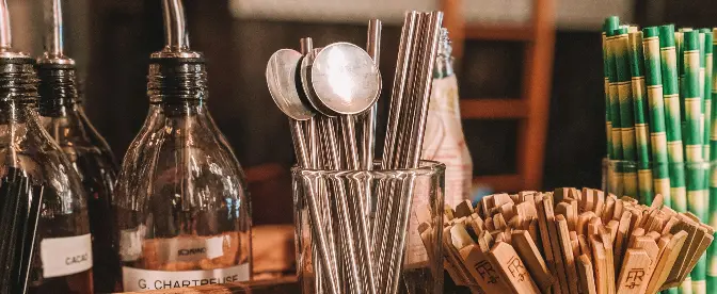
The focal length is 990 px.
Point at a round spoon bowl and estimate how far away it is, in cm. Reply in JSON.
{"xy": [344, 79], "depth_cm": 44.6}
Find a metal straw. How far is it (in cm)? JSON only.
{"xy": [371, 111], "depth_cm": 46.5}
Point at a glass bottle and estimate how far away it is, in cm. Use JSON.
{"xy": [447, 128], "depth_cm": 60.5}
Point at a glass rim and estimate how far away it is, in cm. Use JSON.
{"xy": [419, 169], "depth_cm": 45.8}
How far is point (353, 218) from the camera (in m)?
0.451
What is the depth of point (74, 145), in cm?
57.3
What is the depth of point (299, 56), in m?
0.456
